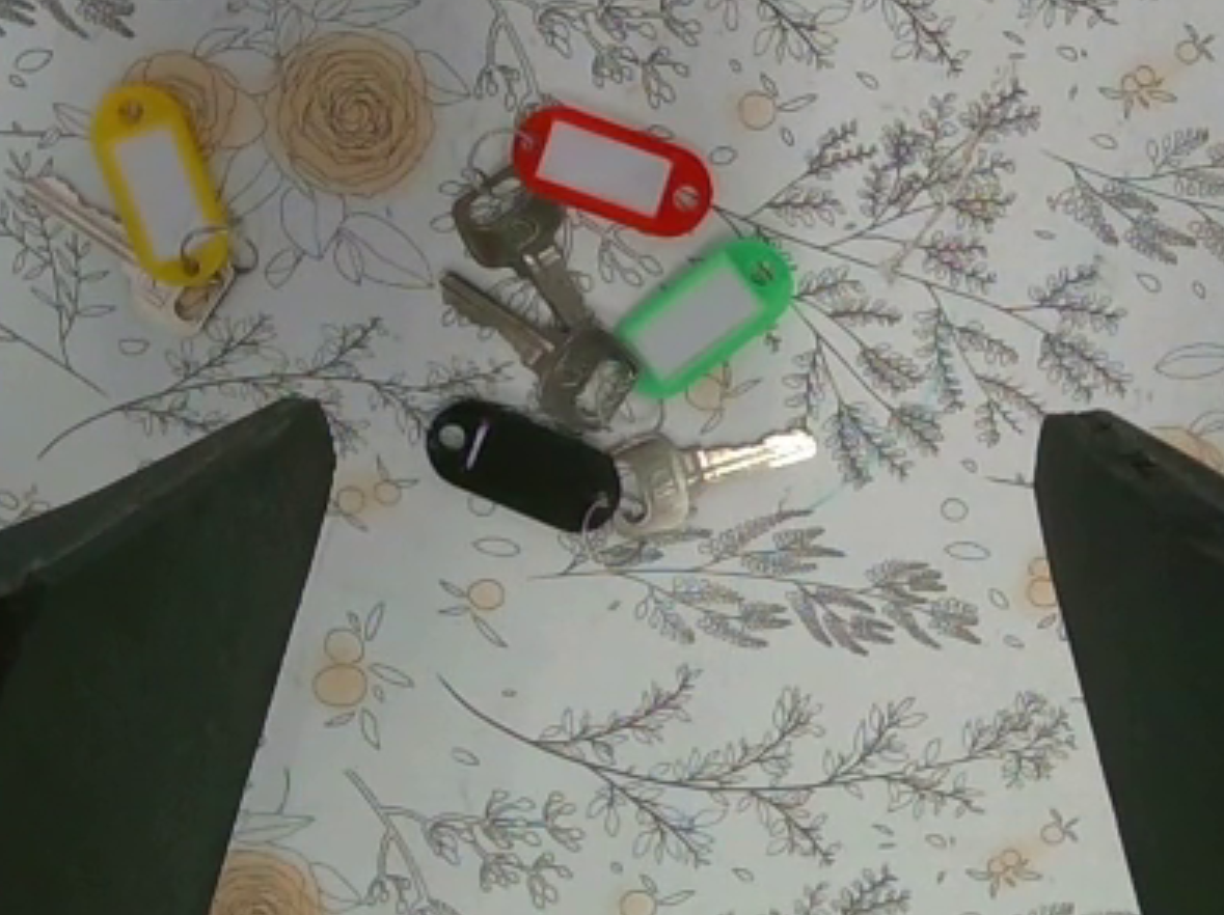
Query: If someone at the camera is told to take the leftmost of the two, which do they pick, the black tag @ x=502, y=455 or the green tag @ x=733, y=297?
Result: the black tag
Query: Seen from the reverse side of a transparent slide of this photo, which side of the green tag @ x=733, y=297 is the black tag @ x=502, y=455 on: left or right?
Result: right
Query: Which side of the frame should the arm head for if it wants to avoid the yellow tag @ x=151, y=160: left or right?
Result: right
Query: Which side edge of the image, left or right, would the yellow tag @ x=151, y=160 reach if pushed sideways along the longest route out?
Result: right
